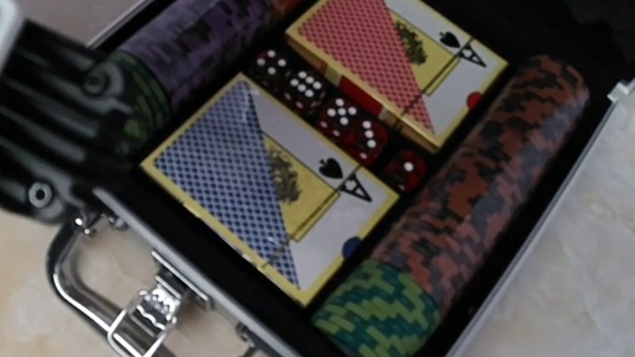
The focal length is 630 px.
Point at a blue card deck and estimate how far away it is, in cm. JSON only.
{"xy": [251, 171], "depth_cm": 26.1}
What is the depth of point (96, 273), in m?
0.268
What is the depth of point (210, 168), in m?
0.260
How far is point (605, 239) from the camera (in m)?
0.288
